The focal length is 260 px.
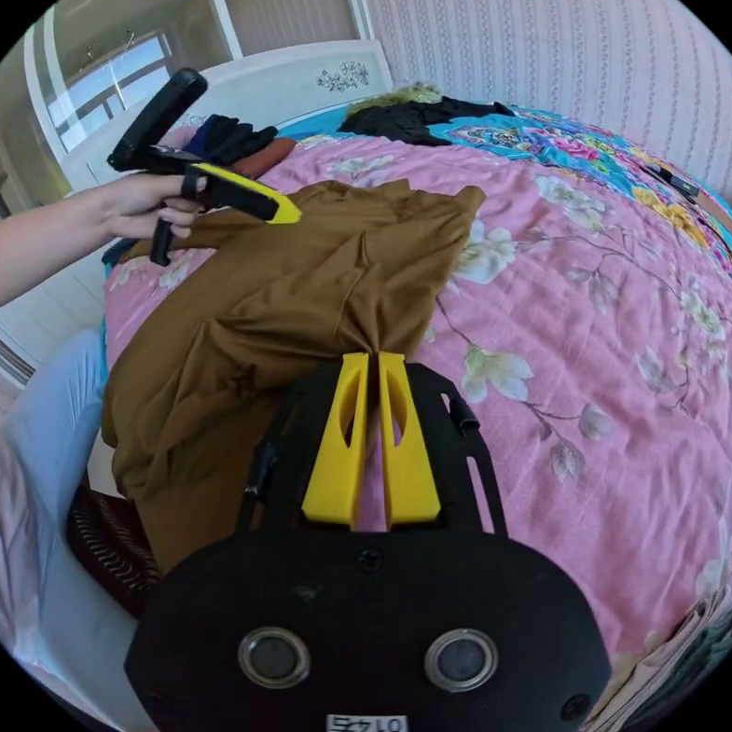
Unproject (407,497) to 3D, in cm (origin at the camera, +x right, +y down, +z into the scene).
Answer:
(1.1, 3.4, 6.3)

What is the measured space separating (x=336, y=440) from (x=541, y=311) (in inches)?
9.44

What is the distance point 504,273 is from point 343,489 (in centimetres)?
27.5

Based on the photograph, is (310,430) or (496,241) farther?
(496,241)

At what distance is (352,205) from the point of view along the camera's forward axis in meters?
0.38

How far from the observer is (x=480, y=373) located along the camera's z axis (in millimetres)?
197

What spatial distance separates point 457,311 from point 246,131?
33.45 inches

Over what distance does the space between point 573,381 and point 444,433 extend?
177 millimetres

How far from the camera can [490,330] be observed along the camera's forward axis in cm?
21.7

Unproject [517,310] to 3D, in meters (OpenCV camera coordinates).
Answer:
(0.146, -0.053, 0.225)

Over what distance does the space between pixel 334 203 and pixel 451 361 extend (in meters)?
0.35

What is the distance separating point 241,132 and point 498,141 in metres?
0.75

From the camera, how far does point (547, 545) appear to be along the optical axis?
12.3 cm

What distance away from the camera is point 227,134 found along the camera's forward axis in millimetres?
500

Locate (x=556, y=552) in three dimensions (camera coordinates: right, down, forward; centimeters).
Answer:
(12.4, 12.4, 11.9)

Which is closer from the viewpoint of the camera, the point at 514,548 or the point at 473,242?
the point at 514,548

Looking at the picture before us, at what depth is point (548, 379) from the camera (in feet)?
0.60

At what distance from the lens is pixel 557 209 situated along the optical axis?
0.28m

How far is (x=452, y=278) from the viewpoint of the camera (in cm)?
25.9

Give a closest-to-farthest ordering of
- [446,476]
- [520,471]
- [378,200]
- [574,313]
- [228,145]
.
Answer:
[446,476], [520,471], [574,313], [378,200], [228,145]

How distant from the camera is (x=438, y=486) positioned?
0.214 feet

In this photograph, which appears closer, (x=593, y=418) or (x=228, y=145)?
(x=593, y=418)

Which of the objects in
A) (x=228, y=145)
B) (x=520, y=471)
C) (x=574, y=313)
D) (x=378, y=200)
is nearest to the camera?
(x=520, y=471)
